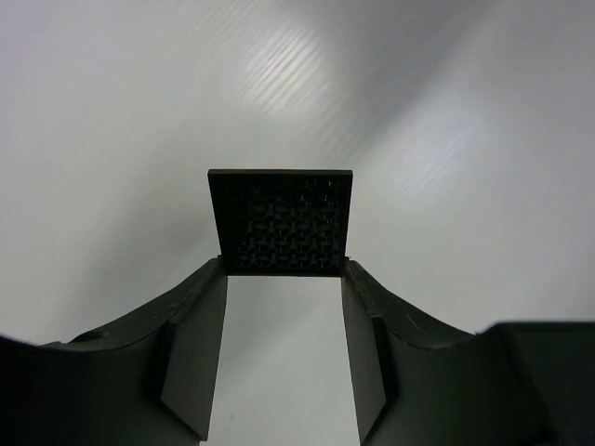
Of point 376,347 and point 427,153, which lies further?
point 427,153

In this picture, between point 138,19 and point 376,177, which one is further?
point 376,177

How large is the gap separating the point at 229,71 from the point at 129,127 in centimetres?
6.8

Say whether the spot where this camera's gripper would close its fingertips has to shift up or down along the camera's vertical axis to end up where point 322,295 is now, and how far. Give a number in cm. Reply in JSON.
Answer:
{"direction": "down", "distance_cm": 3.2}

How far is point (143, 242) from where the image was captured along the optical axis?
0.233 m

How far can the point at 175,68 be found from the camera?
208 millimetres

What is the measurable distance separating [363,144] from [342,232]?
0.384ft

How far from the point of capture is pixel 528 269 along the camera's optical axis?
0.914ft

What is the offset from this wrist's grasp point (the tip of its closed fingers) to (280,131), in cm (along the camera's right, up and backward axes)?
(-0.6, 7.5, -7.7)

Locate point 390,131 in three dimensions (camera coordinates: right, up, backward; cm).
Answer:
(5.7, 5.9, -23.5)

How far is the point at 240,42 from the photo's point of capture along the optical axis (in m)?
0.209

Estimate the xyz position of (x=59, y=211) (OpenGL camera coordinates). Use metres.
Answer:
(-0.148, 0.007, -0.221)

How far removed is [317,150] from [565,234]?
203 mm

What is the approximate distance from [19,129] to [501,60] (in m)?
0.296

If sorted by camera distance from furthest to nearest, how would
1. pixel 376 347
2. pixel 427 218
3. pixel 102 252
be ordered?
pixel 427 218 > pixel 102 252 > pixel 376 347

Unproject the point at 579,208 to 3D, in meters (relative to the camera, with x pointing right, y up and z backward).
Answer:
(0.209, 0.011, -0.270)

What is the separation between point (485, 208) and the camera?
25.9 cm

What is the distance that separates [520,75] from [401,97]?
0.271 feet

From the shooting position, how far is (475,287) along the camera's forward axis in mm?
276

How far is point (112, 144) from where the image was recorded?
0.215m

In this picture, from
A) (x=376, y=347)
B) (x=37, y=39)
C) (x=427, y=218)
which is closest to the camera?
(x=376, y=347)

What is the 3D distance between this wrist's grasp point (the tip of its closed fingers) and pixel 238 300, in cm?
11.5

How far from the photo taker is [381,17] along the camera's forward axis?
21.6cm

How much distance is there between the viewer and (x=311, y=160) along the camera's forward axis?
0.233m

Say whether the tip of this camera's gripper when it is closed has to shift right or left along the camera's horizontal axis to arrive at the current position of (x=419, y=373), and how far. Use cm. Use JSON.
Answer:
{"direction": "right", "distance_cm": 2.2}

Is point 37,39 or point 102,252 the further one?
point 102,252

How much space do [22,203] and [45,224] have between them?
0.017 meters
